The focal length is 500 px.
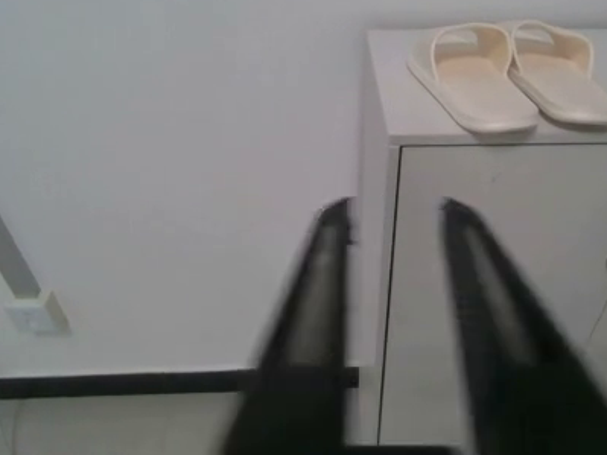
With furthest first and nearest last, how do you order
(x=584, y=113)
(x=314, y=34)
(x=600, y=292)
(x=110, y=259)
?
(x=110, y=259) > (x=314, y=34) > (x=600, y=292) > (x=584, y=113)

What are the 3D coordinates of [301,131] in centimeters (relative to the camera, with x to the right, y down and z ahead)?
(-0.2, -11.7, 61.3)

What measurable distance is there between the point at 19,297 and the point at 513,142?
2.361ft

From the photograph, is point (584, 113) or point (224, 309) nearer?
point (584, 113)

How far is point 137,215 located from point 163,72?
205 mm

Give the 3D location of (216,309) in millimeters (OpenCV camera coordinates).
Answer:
(-136, 129, 795)

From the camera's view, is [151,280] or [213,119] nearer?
[213,119]

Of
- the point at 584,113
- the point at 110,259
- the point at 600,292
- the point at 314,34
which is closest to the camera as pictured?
the point at 584,113

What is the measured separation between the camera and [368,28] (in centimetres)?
54.3

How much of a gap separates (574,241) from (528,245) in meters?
0.041

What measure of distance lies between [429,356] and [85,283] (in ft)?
1.710

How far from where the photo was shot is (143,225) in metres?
0.698

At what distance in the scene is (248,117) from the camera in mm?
605

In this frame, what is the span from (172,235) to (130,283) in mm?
117

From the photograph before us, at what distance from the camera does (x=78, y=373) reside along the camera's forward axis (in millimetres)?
887

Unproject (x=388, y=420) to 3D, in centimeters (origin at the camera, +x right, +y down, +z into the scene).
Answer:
(10.2, 23.2, 58.4)

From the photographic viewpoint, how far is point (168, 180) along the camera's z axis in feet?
2.151

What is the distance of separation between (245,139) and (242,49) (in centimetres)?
10.8

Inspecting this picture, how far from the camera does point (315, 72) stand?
1.877 ft

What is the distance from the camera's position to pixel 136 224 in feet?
2.291

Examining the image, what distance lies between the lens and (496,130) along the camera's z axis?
326 millimetres

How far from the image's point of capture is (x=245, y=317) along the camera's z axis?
2.640 feet

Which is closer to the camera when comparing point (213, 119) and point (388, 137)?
point (388, 137)
